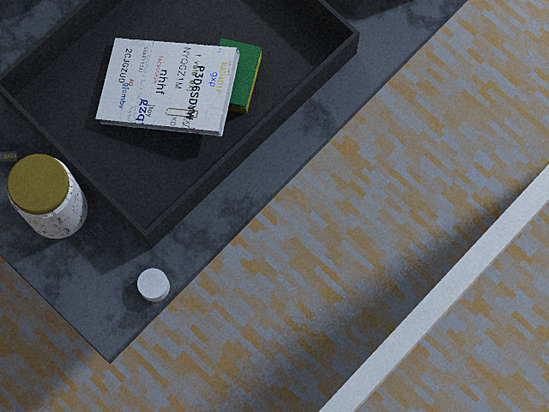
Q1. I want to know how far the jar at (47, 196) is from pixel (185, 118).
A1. around 0.23 m

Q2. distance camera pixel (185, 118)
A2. around 1.55 m

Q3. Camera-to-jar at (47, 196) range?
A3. around 1.43 m

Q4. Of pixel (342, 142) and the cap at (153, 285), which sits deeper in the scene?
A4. pixel (342, 142)

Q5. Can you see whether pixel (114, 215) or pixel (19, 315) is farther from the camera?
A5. pixel (19, 315)

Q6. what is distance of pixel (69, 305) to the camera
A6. around 1.54 m

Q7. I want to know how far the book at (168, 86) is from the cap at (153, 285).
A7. around 0.27 m

